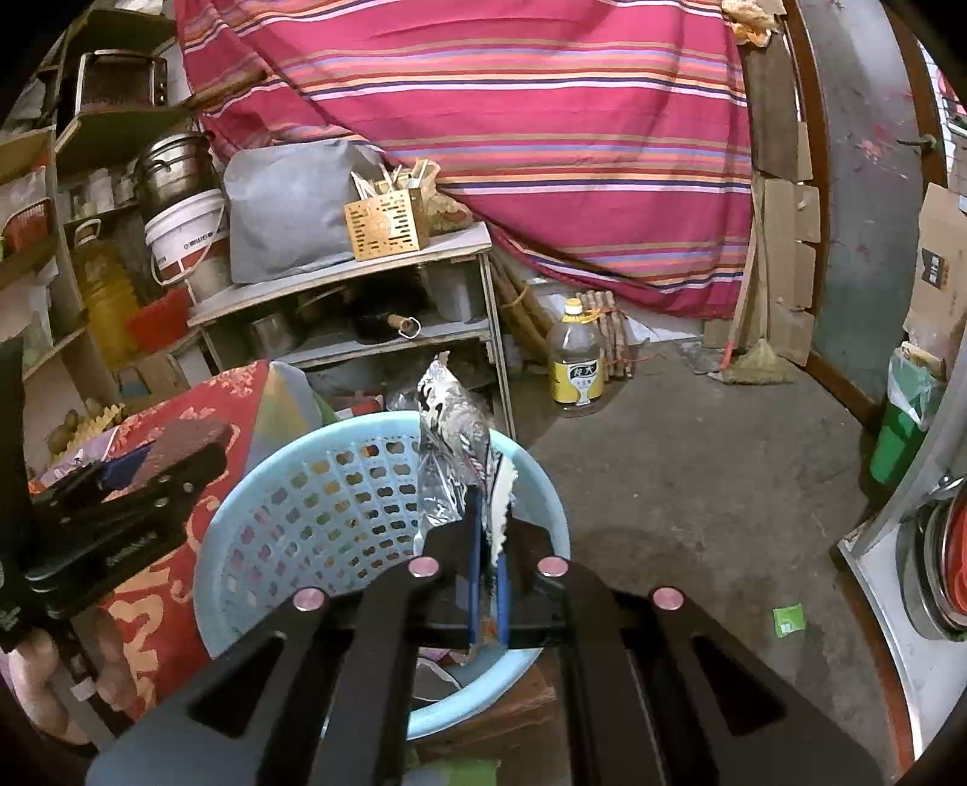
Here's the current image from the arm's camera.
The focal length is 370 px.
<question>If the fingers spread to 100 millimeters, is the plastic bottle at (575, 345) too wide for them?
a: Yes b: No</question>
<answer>a</answer>
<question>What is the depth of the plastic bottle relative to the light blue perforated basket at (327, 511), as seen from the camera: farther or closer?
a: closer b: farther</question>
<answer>b</answer>
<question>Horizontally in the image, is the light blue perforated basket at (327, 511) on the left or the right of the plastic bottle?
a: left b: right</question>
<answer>a</answer>
